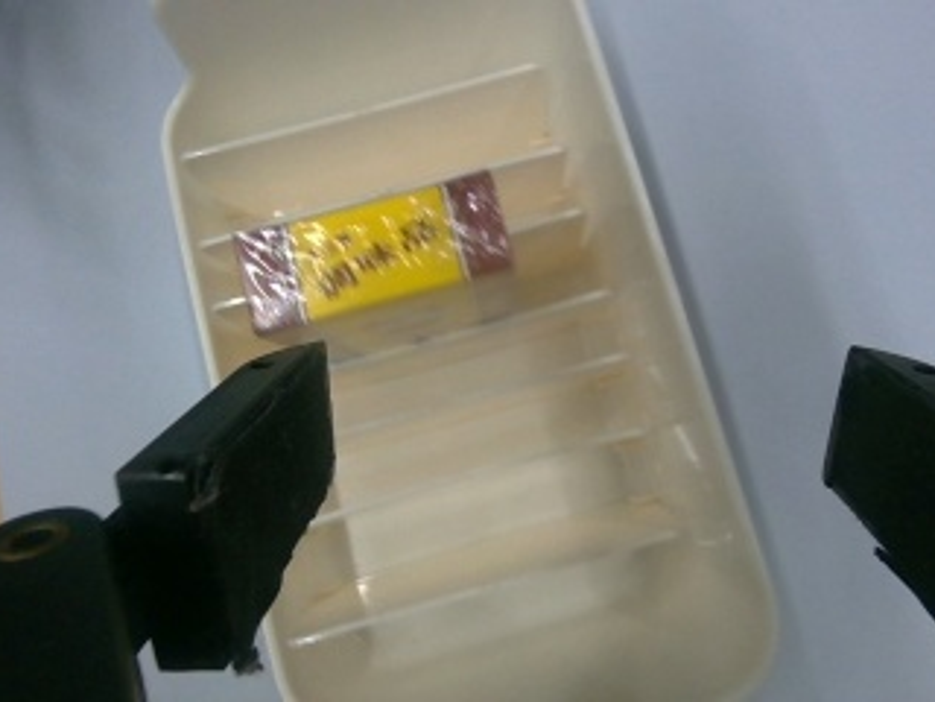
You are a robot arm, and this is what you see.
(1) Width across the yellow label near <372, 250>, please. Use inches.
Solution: 0.8in
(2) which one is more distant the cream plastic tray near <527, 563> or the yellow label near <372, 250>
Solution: the cream plastic tray
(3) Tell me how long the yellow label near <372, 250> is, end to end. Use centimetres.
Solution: 3.3cm
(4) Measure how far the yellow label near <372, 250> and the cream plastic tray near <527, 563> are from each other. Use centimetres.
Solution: 15.5cm
